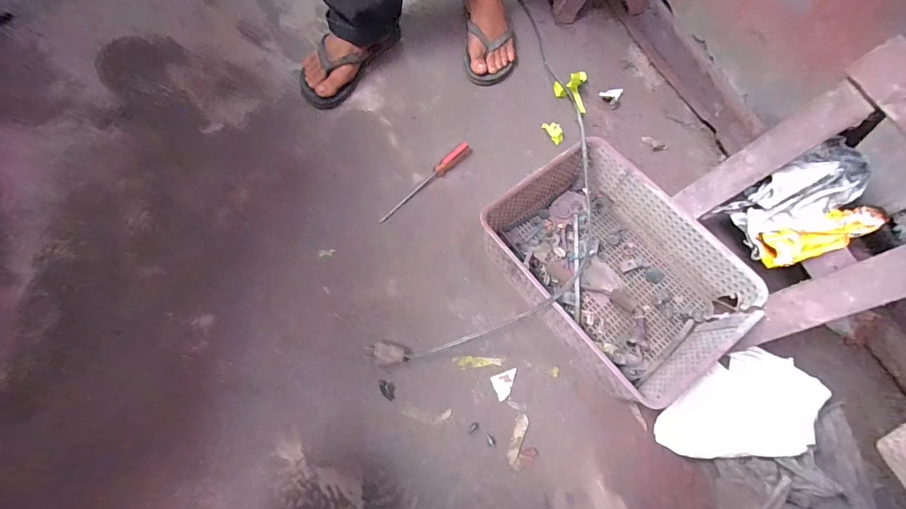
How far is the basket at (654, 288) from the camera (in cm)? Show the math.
Edges: (523, 179), (710, 367)
Real span parallel to the image plane ≈ 41.4 cm
Span in pixels = sqrt((710 - 523)^2 + (367 - 179)^2) = 265 px
Focal length ≈ 400 px
Distance = focal length * real span / span in pixels = 400 * 41.4 / 265 = 62.5 cm
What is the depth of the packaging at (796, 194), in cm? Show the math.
Edges: (744, 244), (870, 168)
Real span parallel to the image plane ≈ 21.2 cm
Span in pixels = sqrt((870 - 744)^2 + (244 - 168)^2) = 147 px
Distance = focal length * real span / span in pixels = 400 * 21.2 / 147 = 57.7 cm
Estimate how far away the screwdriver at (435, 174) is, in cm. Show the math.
Edges: (378, 222), (469, 145)
Real span parallel to the image plane ≈ 21.2 cm
Span in pixels = sqrt((469 - 378)^2 + (222 - 145)^2) = 119 px
Distance = focal length * real span / span in pixels = 400 * 21.2 / 119 = 71.3 cm
